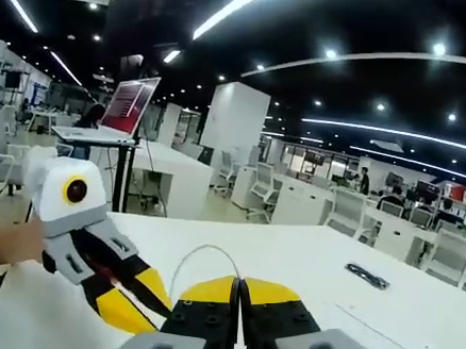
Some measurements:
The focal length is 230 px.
<question>To pick up the white pillar located at [238, 106], how wide is it across? In m, please. Digits only.</question>
<answer>1.30</answer>
<question>how far away is the black bar located at [123, 154] from the camera in this shot
In m, please. Digits only.</question>
<answer>0.91</answer>
<question>In this picture, how far from the camera is the white pillar located at [238, 106]? In m, please. Digits only.</question>
<answer>4.94</answer>
